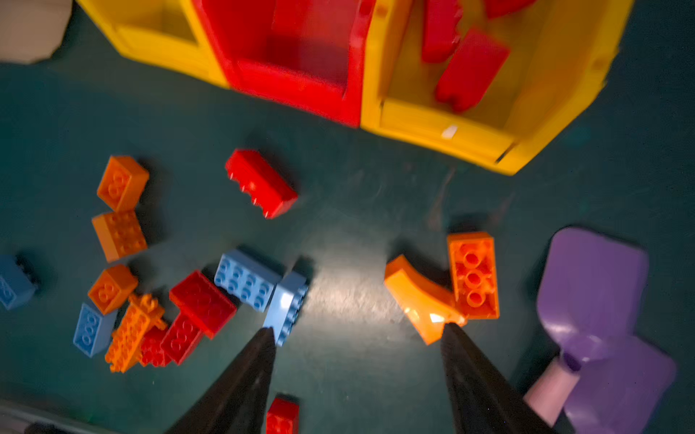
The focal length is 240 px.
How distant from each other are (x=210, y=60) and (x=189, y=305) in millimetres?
226

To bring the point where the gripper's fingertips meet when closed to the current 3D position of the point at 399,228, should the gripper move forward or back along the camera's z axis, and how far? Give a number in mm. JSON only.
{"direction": "forward", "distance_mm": 136}

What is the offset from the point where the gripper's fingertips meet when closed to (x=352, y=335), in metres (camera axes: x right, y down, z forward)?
(0.005, 0.083, 0.163)

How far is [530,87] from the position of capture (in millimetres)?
169

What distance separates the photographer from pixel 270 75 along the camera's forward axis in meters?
0.185

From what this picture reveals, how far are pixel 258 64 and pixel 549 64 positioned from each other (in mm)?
197

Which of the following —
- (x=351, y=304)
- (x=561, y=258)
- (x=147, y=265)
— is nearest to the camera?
(x=561, y=258)

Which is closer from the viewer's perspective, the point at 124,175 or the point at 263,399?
the point at 263,399

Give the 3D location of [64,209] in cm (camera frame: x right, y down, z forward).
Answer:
(-37.4, 1.0, 32.0)

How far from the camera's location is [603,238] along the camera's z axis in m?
0.189

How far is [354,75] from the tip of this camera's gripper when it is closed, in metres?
0.142

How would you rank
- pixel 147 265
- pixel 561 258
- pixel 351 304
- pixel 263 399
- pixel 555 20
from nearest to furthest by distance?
pixel 263 399
pixel 555 20
pixel 561 258
pixel 351 304
pixel 147 265

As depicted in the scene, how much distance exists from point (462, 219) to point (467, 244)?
0.081 feet

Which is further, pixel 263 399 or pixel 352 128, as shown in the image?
pixel 352 128

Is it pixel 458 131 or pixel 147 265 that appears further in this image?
pixel 147 265

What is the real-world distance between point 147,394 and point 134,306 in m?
0.144

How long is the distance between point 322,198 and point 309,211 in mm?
19

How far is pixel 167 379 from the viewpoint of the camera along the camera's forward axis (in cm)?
32.9

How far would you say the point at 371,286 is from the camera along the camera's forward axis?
0.245 m

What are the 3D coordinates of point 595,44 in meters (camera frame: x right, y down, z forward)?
(0.120, -0.071, 0.118)

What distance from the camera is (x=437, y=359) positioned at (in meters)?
0.242

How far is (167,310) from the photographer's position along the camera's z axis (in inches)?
12.16

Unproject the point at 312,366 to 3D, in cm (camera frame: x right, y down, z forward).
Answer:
(-4.1, 17.5, 27.4)

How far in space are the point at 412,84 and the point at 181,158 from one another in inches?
9.91

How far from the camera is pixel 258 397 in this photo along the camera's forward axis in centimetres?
8.3

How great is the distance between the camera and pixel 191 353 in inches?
12.28

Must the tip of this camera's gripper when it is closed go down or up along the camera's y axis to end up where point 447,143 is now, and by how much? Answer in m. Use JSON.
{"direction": "up", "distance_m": 0.090}
